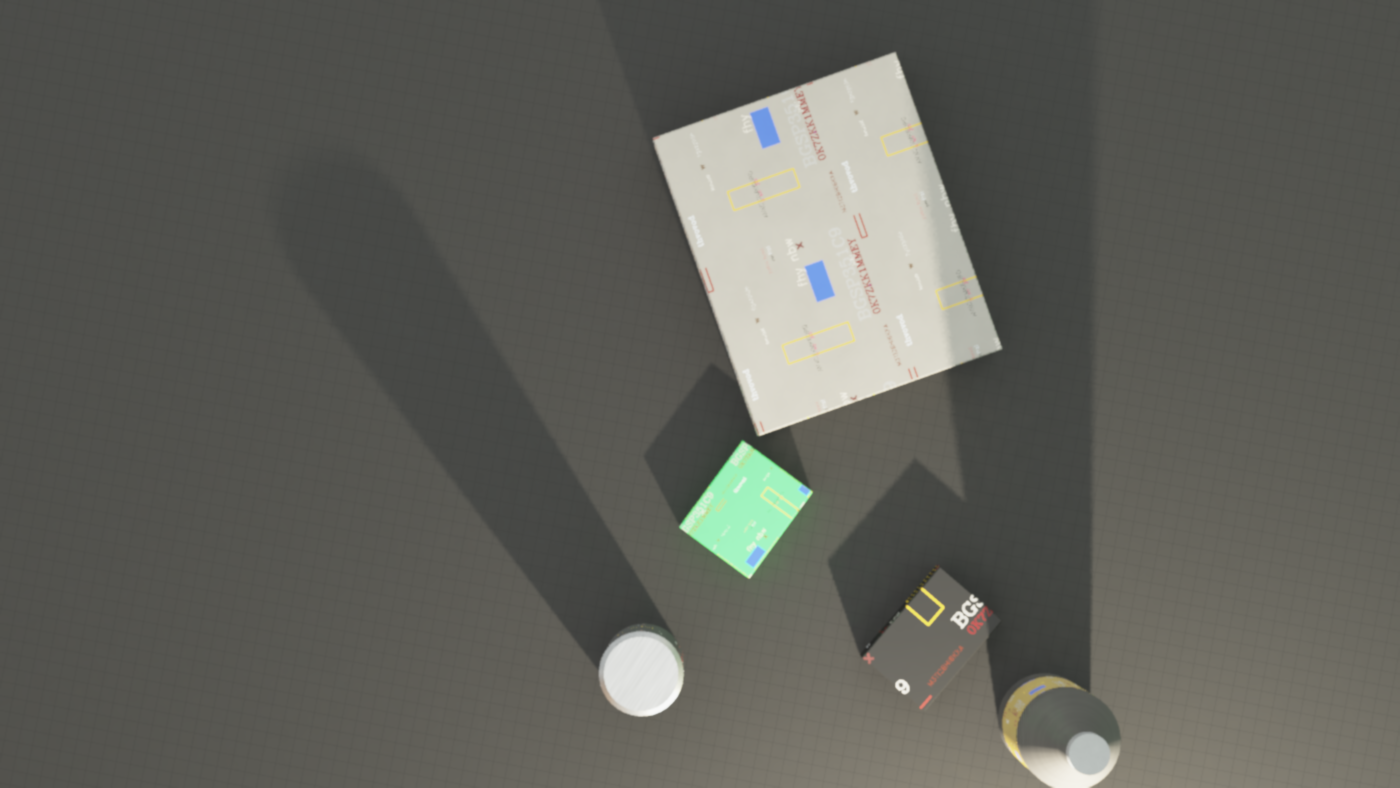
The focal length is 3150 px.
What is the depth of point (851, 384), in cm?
251.9
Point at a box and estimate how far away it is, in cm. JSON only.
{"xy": [826, 243], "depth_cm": 252.2}
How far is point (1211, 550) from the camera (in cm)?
257.9
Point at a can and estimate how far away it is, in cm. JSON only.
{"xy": [642, 670], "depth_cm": 245.6}
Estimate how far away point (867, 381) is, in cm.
251.9
